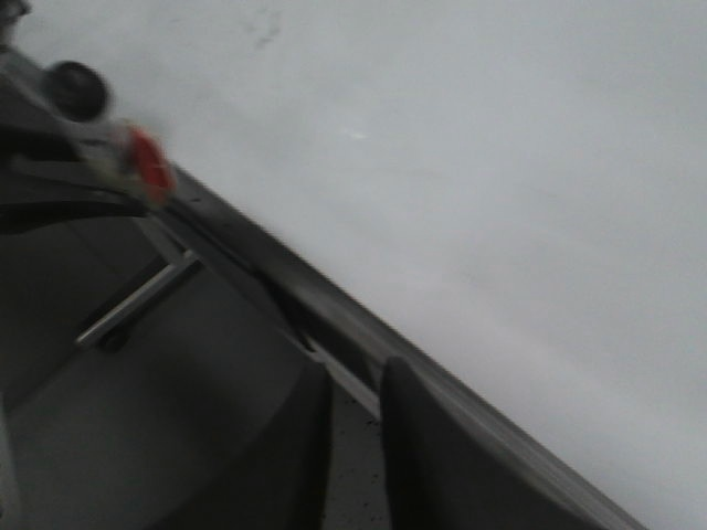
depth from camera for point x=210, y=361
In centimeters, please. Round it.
125
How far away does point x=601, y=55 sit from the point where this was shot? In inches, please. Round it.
8
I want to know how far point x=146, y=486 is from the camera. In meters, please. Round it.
1.18
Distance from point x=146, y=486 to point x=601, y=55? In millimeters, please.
1270
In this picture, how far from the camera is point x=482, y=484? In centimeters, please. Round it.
7
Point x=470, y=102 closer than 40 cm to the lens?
Yes.
